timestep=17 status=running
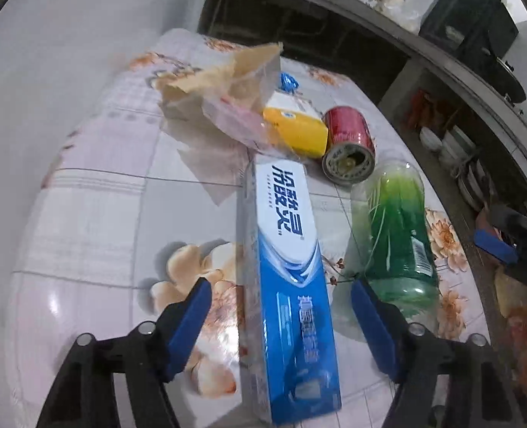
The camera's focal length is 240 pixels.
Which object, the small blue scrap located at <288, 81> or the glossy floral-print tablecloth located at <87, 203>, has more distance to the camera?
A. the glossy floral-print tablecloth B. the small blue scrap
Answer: B
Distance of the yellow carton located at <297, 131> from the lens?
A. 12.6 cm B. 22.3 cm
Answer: B
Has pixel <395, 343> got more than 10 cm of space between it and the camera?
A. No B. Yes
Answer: A
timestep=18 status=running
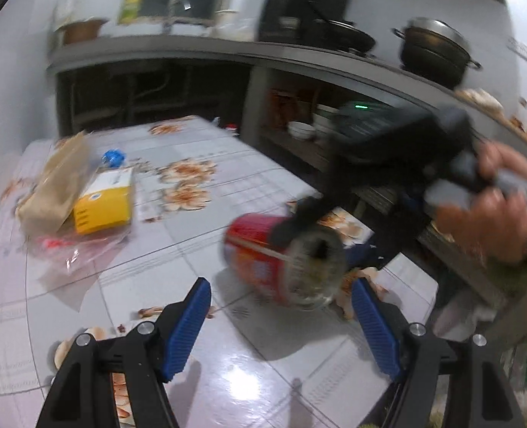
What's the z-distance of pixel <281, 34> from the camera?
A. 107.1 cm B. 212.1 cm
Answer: A
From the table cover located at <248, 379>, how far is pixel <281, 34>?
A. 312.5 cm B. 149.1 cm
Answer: B
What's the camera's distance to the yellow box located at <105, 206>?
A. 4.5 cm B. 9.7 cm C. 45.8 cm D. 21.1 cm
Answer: D
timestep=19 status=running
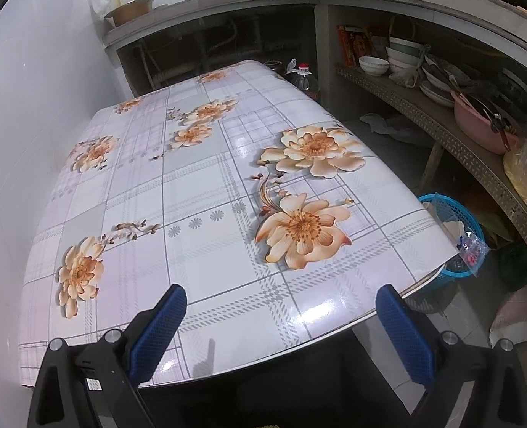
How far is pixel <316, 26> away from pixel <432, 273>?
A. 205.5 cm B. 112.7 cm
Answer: B
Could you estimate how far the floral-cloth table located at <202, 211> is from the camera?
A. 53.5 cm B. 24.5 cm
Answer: B
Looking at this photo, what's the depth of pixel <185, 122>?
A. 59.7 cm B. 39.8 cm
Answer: B
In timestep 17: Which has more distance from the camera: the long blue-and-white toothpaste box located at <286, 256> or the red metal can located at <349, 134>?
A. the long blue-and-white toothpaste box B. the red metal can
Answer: B
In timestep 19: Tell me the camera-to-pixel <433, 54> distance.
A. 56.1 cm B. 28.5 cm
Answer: A
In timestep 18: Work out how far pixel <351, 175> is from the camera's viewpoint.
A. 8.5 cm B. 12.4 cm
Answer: B
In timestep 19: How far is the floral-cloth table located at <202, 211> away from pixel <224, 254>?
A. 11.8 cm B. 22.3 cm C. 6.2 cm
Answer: C
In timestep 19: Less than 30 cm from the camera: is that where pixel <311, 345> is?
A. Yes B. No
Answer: A
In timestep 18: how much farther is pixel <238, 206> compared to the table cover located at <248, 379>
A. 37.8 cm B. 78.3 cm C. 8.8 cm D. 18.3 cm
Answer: D
